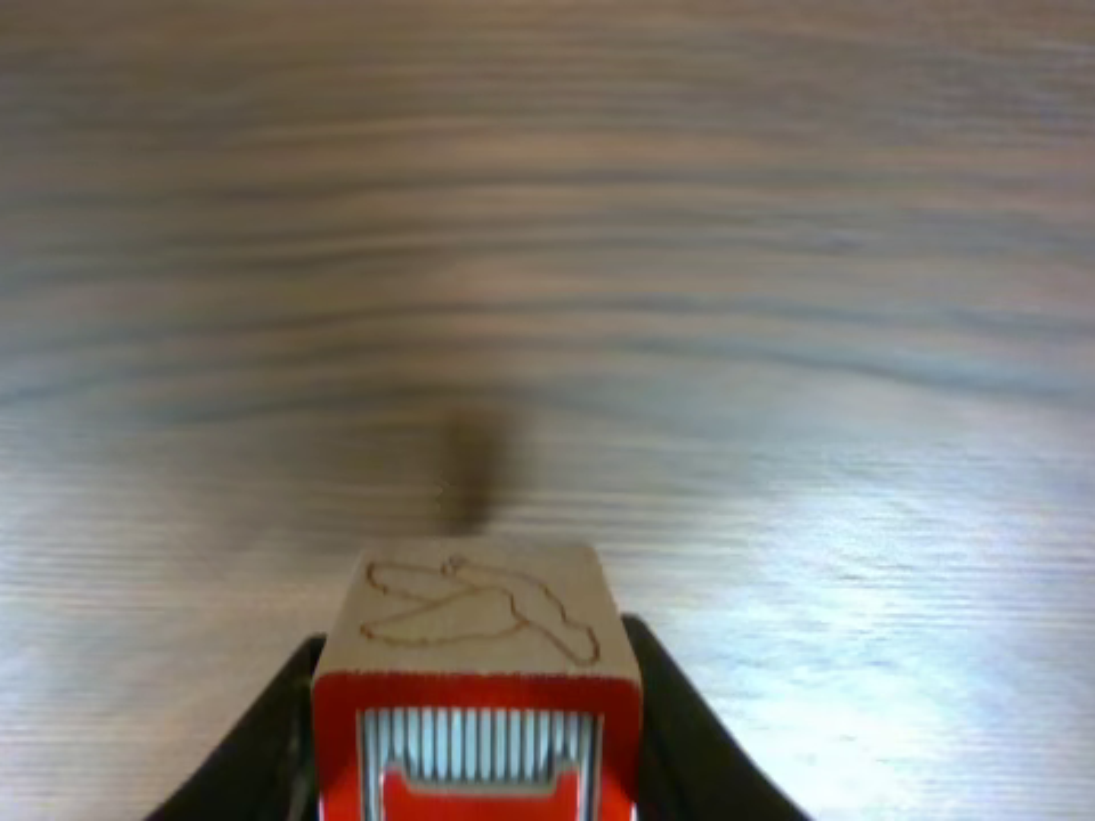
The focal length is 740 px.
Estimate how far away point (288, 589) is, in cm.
11.7
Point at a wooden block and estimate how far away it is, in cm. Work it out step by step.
Position in the image: (480, 687)
Opposite edges: (315, 679), (639, 679)
Apparent size = 639 - 315 = 324 px
True size ≈ 3.0 cm
Distance from the camera = focal length × true size / apparent size = 740 × 3.0 / 324 = 6.9 cm
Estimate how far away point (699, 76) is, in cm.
9.3
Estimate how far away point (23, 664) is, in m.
0.120
